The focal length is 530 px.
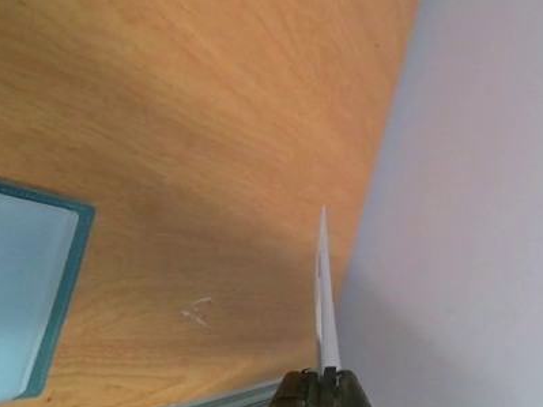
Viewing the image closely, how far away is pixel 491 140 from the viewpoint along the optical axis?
2.482ft

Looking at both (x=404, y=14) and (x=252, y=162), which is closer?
(x=252, y=162)

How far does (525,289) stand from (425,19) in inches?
17.49

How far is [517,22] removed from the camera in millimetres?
778

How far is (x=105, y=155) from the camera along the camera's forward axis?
302 mm

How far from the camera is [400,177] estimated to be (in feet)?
2.605

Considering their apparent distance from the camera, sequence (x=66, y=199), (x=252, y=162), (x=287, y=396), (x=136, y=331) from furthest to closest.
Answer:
(x=252, y=162) > (x=136, y=331) > (x=66, y=199) > (x=287, y=396)

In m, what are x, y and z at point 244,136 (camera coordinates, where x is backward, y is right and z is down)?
(-0.430, -0.021, -0.053)

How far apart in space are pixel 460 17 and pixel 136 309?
69.9cm

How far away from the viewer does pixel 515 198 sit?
2.390ft

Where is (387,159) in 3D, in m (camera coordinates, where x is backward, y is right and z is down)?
(-0.806, 0.177, -0.067)

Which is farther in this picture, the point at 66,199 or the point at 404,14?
the point at 404,14

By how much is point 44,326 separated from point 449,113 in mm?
669

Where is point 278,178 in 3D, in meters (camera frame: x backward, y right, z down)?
(-0.500, 0.007, -0.023)

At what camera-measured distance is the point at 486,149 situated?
29.79 inches

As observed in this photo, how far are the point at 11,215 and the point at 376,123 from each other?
573mm

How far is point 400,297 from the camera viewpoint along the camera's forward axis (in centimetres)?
76.1

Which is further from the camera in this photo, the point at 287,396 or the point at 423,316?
the point at 423,316

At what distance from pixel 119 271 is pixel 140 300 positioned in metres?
0.034

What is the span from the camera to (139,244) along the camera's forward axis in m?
0.344

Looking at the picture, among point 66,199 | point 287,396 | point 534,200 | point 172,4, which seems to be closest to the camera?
point 287,396

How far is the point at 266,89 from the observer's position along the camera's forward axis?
44.3 centimetres

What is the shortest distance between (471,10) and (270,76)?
0.519 metres
